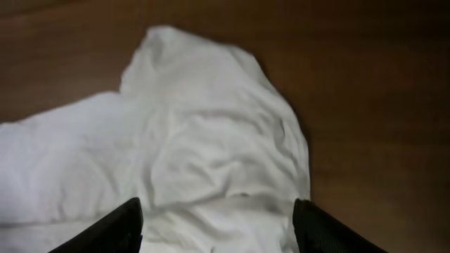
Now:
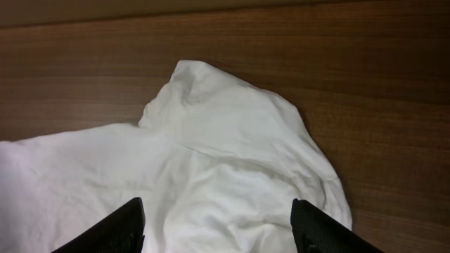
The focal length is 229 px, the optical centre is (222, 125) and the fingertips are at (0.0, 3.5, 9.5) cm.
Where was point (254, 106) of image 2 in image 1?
[217, 61]
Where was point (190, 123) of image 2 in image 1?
[164, 83]
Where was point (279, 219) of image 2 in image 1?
[246, 156]
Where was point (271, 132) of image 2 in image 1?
[234, 83]
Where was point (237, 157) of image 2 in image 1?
[207, 108]
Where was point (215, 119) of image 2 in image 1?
[185, 78]
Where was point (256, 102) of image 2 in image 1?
[220, 58]
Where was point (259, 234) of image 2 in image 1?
[229, 170]
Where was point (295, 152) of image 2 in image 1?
[257, 97]
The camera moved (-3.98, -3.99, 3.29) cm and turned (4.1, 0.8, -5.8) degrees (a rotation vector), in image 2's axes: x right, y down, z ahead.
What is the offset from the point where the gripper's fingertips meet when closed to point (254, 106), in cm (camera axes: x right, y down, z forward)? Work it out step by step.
Same point in image 1: (217, 61)
Lens distortion: small
With the camera's turn undone = (217, 61) rotated by (-4.1, -0.8, 5.8) degrees = (219, 78)
Shift in x = 219 - 254 = -35 px
Pixels from centre = 219 - 222 = -3 px
Depth = (focal length × move right - pixels from centre × move ahead) / shift = (229 × (-3.98) - (-3) × 3.29) / (-35) = (-911.42 - (-9.87)) / (-35) = -901.55 / (-35) = 25.8 cm
Right of the camera = (x - centre x) × depth / focal length = (254 - 222) × 25.8 / 229 = 3.6 cm
Down from the camera = (y - centre y) × depth / focal length = (106 - 125) × 25.8 / 229 = -2.1 cm
Offset = (right, down, depth) - fingertips = (3.6, -2.1, 25.8) - (0.0, 3.5, 9.5) = (3.6, -5.6, 16.3) cm
Between the fingers? no
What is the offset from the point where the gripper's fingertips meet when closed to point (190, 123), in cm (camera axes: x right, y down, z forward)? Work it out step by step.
Same point in image 1: (164, 83)
Lens distortion: small
With the camera's turn undone = (164, 83) rotated by (-4.1, -0.8, 5.8) degrees = (165, 94)
Shift in y = 94 - 123 = -29 px
Pixels from centre = 94 - 125 = -31 px
Depth = (focal length × move down - pixels from centre × move ahead) / shift = (229 × (-3.99) - (-31) × 3.29) / (-29) = (-913.71 - (-101.99)) / (-29) = -811.72 / (-29) = 28.0 cm
Right of the camera = (x - centre x) × depth / focal length = (190 - 222) × 28.0 / 229 = -3.9 cm
Down from the camera = (y - centre y) × depth / focal length = (123 - 125) × 28.0 / 229 = -0.2 cm
Offset = (right, down, depth) - fingertips = (-3.9, -0.2, 28.0) - (0.0, 3.5, 9.5) = (-3.9, -3.7, 18.5) cm
Between the fingers? no
